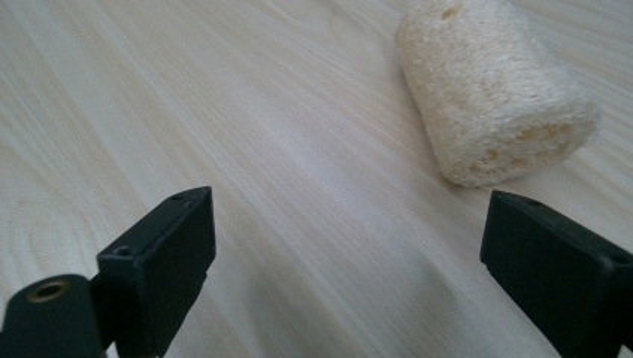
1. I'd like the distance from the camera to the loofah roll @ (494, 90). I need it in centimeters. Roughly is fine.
It's 10 centimeters away.
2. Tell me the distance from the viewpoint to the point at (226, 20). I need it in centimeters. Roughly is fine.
19 centimeters or so.
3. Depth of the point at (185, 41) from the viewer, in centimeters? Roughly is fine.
Around 18 centimeters.
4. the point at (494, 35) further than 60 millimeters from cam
Yep.
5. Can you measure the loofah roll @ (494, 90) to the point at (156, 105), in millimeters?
That's roughly 145 millimeters.
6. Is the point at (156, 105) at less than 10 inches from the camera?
Yep.
